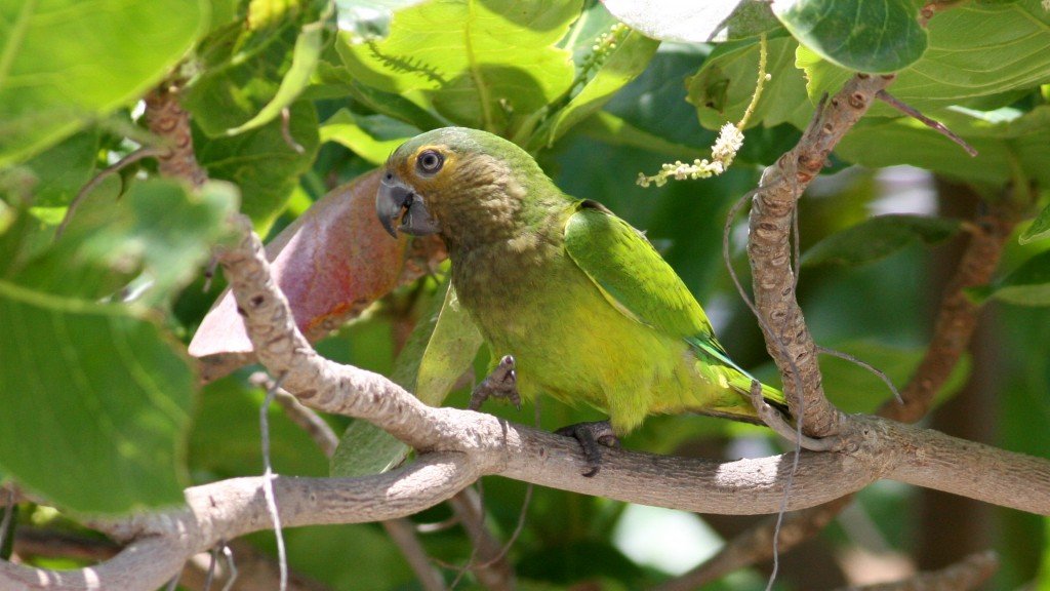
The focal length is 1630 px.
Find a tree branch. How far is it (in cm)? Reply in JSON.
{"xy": [776, 250], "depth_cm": 69.9}
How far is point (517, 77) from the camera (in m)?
0.836
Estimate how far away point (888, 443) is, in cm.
78.7
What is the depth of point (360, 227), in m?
0.846
